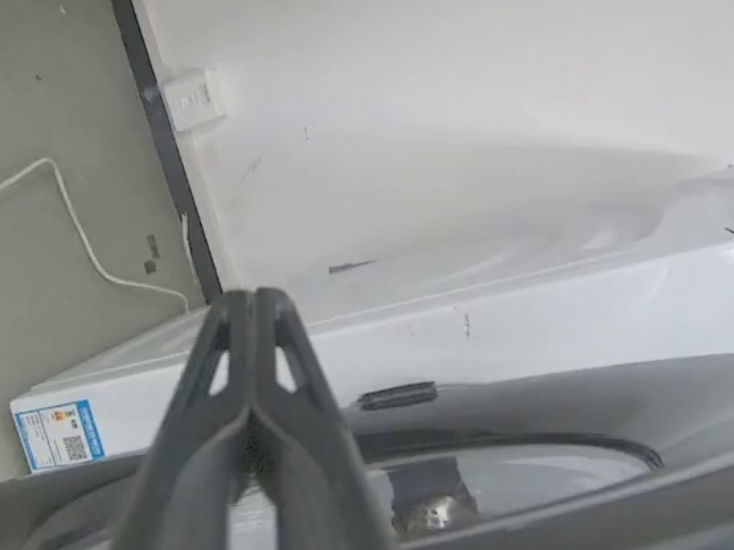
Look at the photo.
Question: Is point (107, 405) or is point (372, 29) the farther one from the camera?
Answer: point (372, 29)

Question: Point (445, 114): more than 60 cm from the lens or not? Reply YES or NO.
Answer: YES

Question: Quick one: depth of point (119, 262) in centimeters? Leave out the unit.
Answer: 96.4

Question: Which has the larger distance to the camera, point (355, 48) or point (579, 314)?
Answer: point (355, 48)

